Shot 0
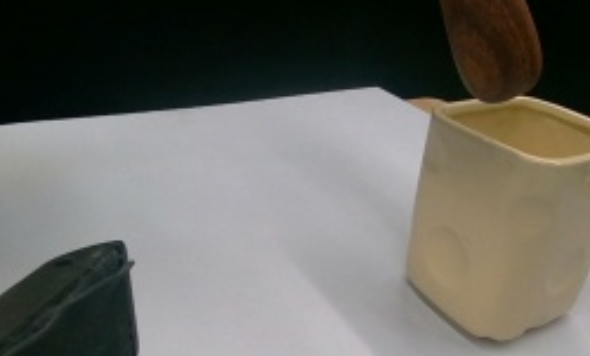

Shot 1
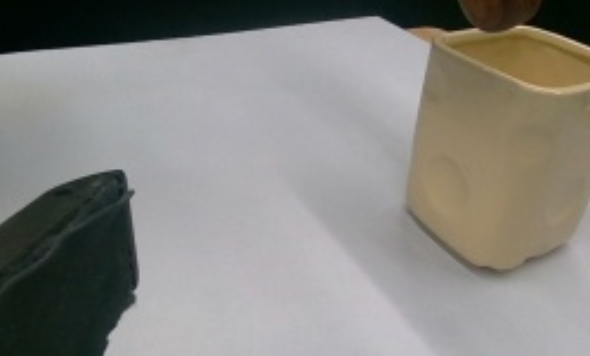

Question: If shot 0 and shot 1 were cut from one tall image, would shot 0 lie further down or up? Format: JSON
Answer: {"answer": "up"}

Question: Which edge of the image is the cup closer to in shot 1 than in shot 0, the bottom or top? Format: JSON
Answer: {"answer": "top"}

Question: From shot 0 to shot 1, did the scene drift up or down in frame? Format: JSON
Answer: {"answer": "up"}

